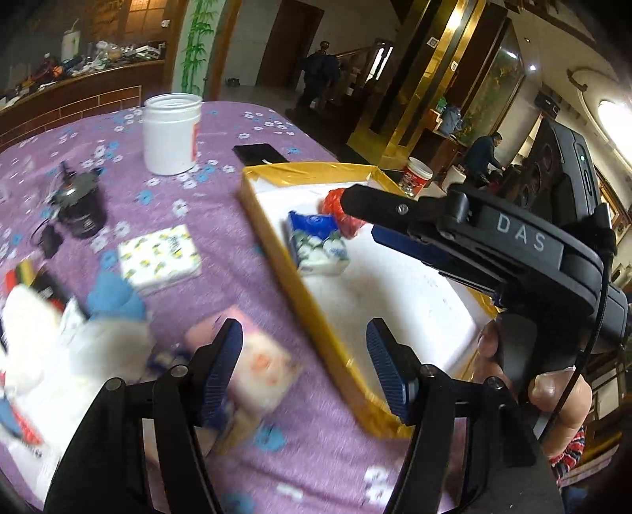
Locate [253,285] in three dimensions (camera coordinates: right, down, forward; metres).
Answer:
(-0.047, 0.025, 0.228)

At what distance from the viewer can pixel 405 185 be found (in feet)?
7.060

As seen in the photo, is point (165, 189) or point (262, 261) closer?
point (262, 261)

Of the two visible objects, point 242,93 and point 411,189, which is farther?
point 242,93

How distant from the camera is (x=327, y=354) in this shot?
184 millimetres

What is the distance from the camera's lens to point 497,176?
2351 millimetres

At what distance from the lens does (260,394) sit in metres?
0.132

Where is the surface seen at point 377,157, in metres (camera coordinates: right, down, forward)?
(0.652, -0.898, 1.954)

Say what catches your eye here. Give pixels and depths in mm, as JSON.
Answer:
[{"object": "blue cloth", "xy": [115, 297], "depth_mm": 138}, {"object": "purple flowered cloth", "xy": [221, 206], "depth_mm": 275}, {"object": "white jar", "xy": [172, 133], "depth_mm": 254}, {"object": "blurred pink pack", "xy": [253, 364], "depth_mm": 147}, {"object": "black phone", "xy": [259, 153], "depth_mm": 395}, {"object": "blue tissue pack", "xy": [318, 247], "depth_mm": 242}]

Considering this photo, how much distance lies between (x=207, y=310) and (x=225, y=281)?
35mm

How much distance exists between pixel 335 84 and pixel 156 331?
141.57 inches

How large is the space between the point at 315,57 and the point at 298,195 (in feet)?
9.873

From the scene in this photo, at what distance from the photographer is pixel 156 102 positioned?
0.238m

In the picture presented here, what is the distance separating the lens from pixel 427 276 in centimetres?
30.1

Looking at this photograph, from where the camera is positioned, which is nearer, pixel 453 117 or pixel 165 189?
pixel 165 189

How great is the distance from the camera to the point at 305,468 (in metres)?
0.131

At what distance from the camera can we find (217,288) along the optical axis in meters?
0.214

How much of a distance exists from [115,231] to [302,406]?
0.839ft
